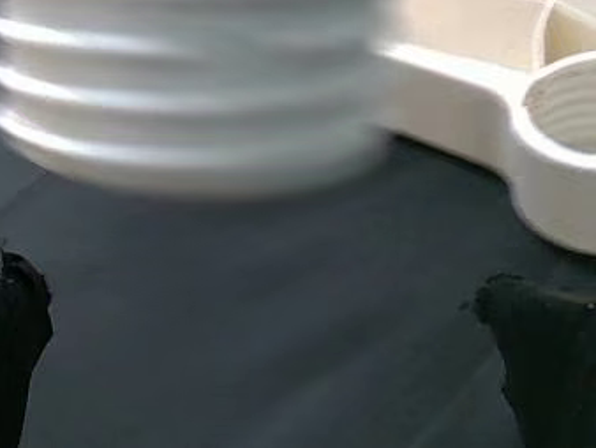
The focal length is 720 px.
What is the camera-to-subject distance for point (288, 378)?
212 mm

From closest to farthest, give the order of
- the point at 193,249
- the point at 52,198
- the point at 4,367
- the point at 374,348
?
the point at 4,367 → the point at 374,348 → the point at 193,249 → the point at 52,198

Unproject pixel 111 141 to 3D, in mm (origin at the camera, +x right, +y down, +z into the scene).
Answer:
(-28, -12, 105)

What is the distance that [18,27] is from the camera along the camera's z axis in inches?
4.16

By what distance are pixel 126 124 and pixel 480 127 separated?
18.3cm

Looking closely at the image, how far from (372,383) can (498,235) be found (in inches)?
2.60

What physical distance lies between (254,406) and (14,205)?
157mm

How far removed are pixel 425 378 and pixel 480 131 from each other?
10.0 cm

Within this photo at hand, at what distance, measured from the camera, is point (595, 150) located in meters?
0.244

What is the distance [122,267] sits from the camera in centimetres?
26.0

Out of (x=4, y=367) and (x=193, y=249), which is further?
(x=193, y=249)

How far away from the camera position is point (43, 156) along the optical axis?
11.1cm

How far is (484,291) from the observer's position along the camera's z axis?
110 mm

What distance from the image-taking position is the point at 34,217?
0.293 meters

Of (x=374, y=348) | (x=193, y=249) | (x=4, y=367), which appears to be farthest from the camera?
(x=193, y=249)

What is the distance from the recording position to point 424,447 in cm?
18.9

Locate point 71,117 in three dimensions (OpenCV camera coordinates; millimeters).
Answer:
(-34, -16, 105)

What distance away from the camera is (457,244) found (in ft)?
0.773

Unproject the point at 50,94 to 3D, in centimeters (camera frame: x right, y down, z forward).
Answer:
(-3.7, -2.0, 10.5)

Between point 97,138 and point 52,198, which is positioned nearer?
point 97,138

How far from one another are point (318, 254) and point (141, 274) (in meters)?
0.064

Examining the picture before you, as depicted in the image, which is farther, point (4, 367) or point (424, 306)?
point (424, 306)

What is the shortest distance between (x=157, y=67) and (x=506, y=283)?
0.188 feet
